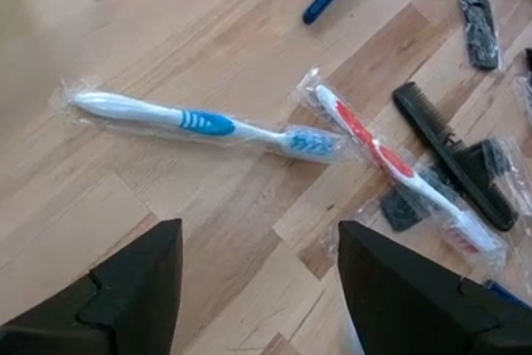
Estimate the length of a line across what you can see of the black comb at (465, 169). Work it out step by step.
Real span ~ 12.7 cm
Opposite edges: (405, 85), (509, 229)
Span in the image = sqrt((509 - 405)**2 + (229 - 85)**2) = 178 px
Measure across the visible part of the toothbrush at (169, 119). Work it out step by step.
Real span ~ 16.6 cm
Opposite edges: (75, 103), (340, 149)
Span in the image = sqrt((340 - 75)**2 + (149 - 103)**2) = 269 px
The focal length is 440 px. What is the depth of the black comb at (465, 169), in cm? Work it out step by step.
Distance = focal length * real span / span in the image = 440 * 12.7 / 178 = 31.4 cm
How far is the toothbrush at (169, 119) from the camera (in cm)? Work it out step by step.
Distance = focal length * real span / span in the image = 440 * 16.6 / 269 = 27.2 cm
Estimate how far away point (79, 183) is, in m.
0.242
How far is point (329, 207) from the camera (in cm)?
28.4
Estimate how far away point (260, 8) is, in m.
0.313
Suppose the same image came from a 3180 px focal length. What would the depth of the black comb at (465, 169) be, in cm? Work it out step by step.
Distance = focal length * real span / span in the image = 3180 * 12.7 / 178 = 226.9 cm
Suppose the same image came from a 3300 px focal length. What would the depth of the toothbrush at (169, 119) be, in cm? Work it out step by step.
Distance = focal length * real span / span in the image = 3300 * 16.6 / 269 = 203.6 cm
